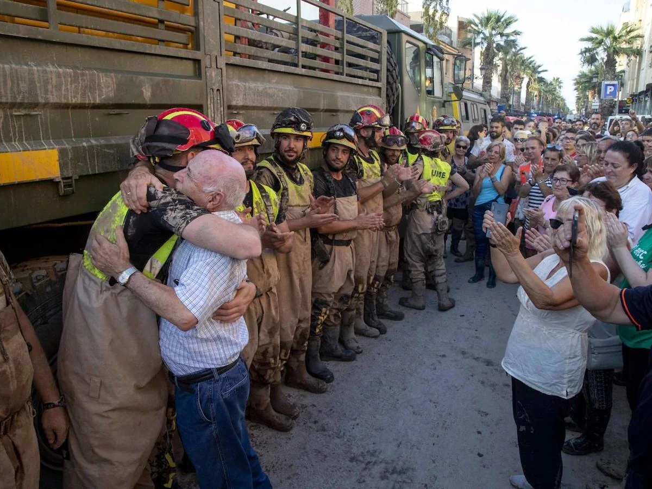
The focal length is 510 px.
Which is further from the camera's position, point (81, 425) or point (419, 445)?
point (419, 445)

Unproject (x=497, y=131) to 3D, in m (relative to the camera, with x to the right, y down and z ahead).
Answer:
(2.99, -1.97, 8.95)

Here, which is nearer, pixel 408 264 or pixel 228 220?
pixel 228 220

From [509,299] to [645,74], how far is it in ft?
137

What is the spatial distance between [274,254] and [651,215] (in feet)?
9.50

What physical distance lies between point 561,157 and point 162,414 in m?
5.25

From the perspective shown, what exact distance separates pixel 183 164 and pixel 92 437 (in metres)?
1.28

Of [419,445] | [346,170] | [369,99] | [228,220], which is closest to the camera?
[228,220]

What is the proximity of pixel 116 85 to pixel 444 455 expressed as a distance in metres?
2.92

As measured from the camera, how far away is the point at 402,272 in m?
7.08

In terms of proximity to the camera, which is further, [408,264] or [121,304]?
[408,264]

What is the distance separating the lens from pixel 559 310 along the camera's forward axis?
2.56 m

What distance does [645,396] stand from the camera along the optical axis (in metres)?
1.84

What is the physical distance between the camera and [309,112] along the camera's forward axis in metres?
4.58

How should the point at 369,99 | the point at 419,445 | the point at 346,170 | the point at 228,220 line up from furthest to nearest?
the point at 369,99
the point at 346,170
the point at 419,445
the point at 228,220

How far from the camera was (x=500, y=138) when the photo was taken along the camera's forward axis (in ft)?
30.1

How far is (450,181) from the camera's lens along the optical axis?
22.8 ft

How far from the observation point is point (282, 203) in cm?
356

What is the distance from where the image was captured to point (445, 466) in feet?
10.4

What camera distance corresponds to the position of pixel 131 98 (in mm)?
2674

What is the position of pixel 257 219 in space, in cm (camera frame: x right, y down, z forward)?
(-38, -14, 278)

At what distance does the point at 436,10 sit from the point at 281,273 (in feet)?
85.1

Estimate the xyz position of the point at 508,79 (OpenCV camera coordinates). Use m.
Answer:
(20.55, -18.68, 58.05)
